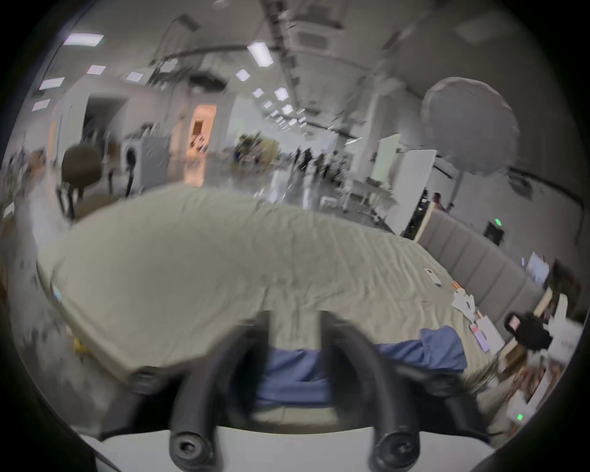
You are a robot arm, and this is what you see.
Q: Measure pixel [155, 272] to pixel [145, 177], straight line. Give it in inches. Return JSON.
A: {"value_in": 92.7}
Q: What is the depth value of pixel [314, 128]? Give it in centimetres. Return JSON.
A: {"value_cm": 687.6}
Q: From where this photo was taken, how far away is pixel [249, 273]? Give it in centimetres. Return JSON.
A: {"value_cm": 47.9}
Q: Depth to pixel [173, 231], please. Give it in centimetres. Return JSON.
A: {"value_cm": 54.1}
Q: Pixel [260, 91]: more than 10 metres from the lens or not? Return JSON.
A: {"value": false}
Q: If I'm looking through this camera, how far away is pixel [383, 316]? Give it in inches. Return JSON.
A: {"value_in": 17.8}
